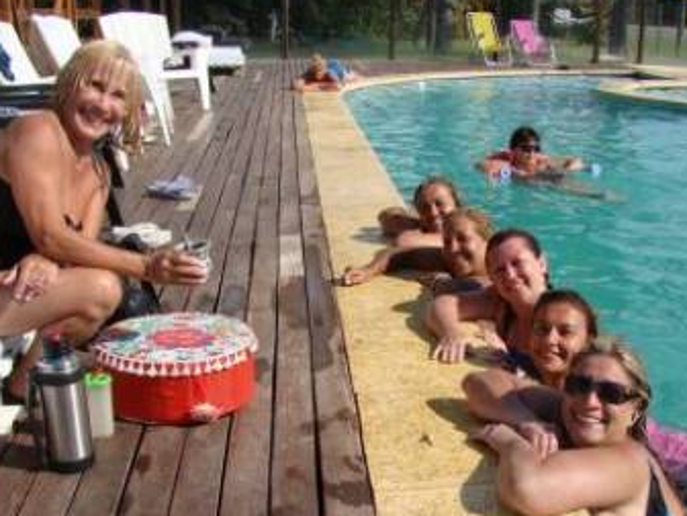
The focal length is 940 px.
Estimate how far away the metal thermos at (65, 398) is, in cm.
269.7
